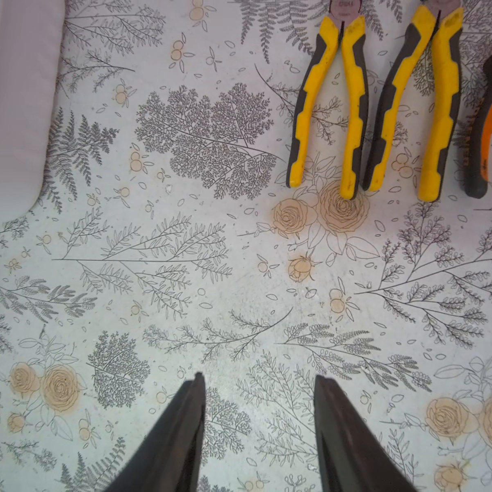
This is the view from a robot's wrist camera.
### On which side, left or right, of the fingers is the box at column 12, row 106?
left

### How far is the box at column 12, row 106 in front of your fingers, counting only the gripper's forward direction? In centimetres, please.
17.0

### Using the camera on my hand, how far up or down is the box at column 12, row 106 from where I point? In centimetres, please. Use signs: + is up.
7.9

